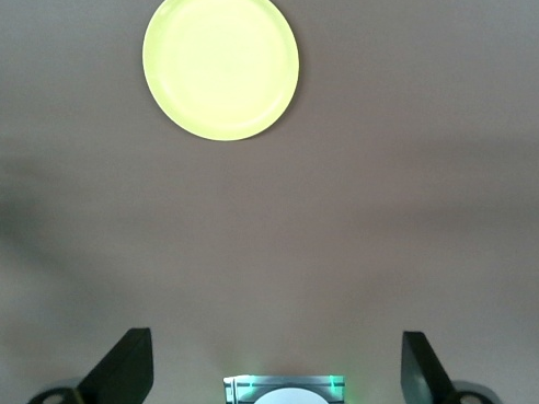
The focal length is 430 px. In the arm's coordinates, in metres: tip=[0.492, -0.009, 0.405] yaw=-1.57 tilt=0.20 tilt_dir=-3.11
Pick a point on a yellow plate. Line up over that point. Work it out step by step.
Yellow plate: pixel (220, 46)
Spot straight below the gripper: (295, 138)
Gap right in the image: about -0.088 m
Gap up in the image: about 0.113 m
Image right, in the arm's axes = (cos(yaw), sin(yaw)) = (cos(-1.57), sin(-1.57)) = (0.001, -1.000)
Image up, in the arm's axes = (-sin(yaw), cos(yaw)) = (1.000, 0.001)
Move = gap right * image right + gap up * image up = -0.088 * (0.001, -1.000) + 0.113 * (1.000, 0.001) = (0.113, 0.088) m
Target = tip + move = (0.492, -0.009) + (0.113, 0.088) = (0.605, 0.079) m
Length of the move = sqrt(0.113^2 + 0.088^2) = 0.143 m
Lined up before moving (within 0.02 m)? 0.143 >= 0.02, so no
